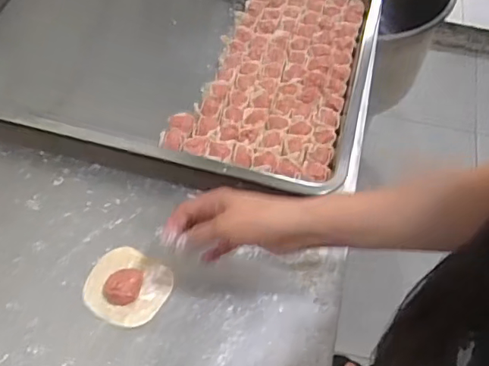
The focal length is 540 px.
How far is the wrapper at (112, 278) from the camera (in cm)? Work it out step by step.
Edge pixels: (92, 268), (162, 306)
Actual size ≈ 8.3 cm
Size in the image = sqrt((162 - 92)^2 + (306 - 268)^2) = 80 px
Depth = focal length * actual size / size in the image = 540 * 8.3 / 80 = 56.0 cm
